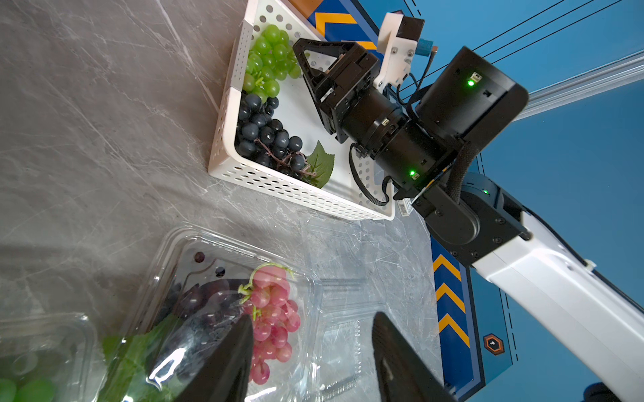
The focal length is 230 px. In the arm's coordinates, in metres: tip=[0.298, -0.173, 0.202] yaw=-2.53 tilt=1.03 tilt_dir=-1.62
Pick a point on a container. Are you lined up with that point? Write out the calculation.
Container: pixel (50, 356)
Where the gripper would land if it went straight down: (207, 298)
Gap right in the picture ≈ -0.079 m
Gap up in the picture ≈ -0.035 m
Picture right, in the arm's axes = (cos(yaw), sin(yaw)) = (cos(-2.53), sin(-2.53)) = (-0.819, -0.574)
Picture up, in the arm's axes = (-sin(yaw), cos(yaw)) = (0.574, -0.819)
Move = gap right × picture right + gap up × picture up = -0.079 × (-0.819, -0.574) + (-0.035) × (0.574, -0.819) = (0.045, 0.074) m
New position = tip + move = (0.298, -0.173) + (0.045, 0.074) = (0.343, -0.099) m
Distance to move = √(0.045² + 0.074²) = 0.087 m
Lined up (within 0.02 m)? 0.087 ≥ 0.02, so no
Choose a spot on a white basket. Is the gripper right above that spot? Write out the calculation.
White basket: pixel (340, 200)
Where the gripper would land if it went straight down: (207, 298)
Gap right in the picture ≈ 0.144 m
Gap up in the picture ≈ 0.097 m
Picture right, in the arm's axes = (cos(yaw), sin(yaw)) = (cos(-2.53), sin(-2.53)) = (-0.819, -0.574)
Picture up, in the arm's axes = (-sin(yaw), cos(yaw)) = (0.574, -0.819)
Move = gap right × picture right + gap up × picture up = 0.144 × (-0.819, -0.574) + 0.097 × (0.574, -0.819) = (-0.062, -0.162) m
New position = tip + move = (0.298, -0.173) + (-0.062, -0.162) = (0.236, -0.335) m
Distance to move = √((-0.062)² + (-0.162)²) = 0.173 m
Lined up (within 0.02 m)? 0.173 ≥ 0.02, so no
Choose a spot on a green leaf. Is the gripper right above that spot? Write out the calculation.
Green leaf: pixel (320, 159)
Where the gripper would land if it went straight down: (207, 298)
Gap right in the picture ≈ 0.143 m
Gap up in the picture ≈ 0.160 m
Picture right, in the arm's axes = (cos(yaw), sin(yaw)) = (cos(-2.53), sin(-2.53)) = (-0.819, -0.574)
Picture up, in the arm's axes = (-sin(yaw), cos(yaw)) = (0.574, -0.819)
Move = gap right × picture right + gap up × picture up = 0.143 × (-0.819, -0.574) + 0.160 × (0.574, -0.819) = (-0.025, -0.213) m
New position = tip + move = (0.298, -0.173) + (-0.025, -0.213) = (0.273, -0.386) m
Distance to move = √((-0.025)² + (-0.213)²) = 0.214 m
Lined up (within 0.02 m)? 0.214 ≥ 0.02, so no
